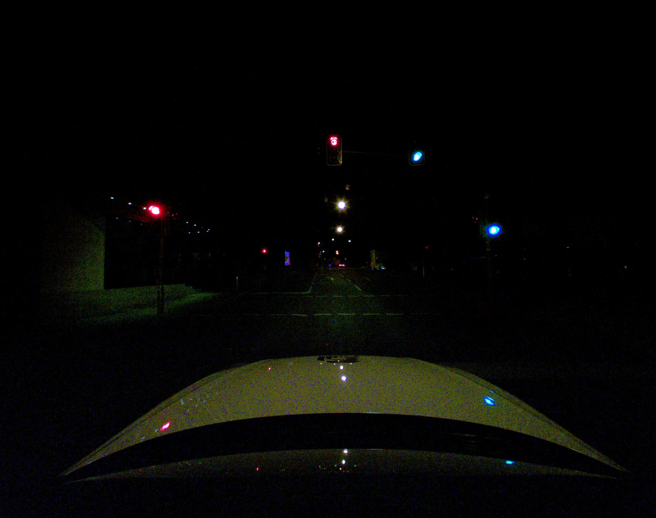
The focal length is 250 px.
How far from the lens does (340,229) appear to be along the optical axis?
49.2 meters

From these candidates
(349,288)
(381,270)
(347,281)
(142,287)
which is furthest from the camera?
(381,270)

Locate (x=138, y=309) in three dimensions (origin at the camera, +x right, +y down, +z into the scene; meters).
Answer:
(-6.01, 1.58, 8.20)

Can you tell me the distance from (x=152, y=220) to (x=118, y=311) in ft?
9.42

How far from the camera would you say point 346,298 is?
1060 cm

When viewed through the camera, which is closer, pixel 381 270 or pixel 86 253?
pixel 86 253

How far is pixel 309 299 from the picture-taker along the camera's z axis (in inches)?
410

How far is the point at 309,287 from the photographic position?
50.6 feet

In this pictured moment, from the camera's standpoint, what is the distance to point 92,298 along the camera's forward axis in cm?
716

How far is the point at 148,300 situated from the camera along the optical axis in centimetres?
919

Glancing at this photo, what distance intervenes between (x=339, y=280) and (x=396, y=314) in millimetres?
12781

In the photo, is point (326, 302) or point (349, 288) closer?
point (326, 302)

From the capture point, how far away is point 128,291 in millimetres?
8365

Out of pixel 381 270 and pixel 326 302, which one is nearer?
pixel 326 302

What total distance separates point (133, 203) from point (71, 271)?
88.1 inches

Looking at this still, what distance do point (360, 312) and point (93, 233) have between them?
783 cm

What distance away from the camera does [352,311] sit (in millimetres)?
7753

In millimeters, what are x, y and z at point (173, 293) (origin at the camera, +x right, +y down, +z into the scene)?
(-6287, 1396, 10496)

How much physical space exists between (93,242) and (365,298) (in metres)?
8.86

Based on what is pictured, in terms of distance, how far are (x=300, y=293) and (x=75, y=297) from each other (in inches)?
308

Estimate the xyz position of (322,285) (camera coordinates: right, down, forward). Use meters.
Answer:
(-0.33, 1.70, 16.41)

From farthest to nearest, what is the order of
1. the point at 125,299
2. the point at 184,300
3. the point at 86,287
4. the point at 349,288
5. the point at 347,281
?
the point at 347,281
the point at 349,288
the point at 184,300
the point at 125,299
the point at 86,287

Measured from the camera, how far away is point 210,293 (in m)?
12.0
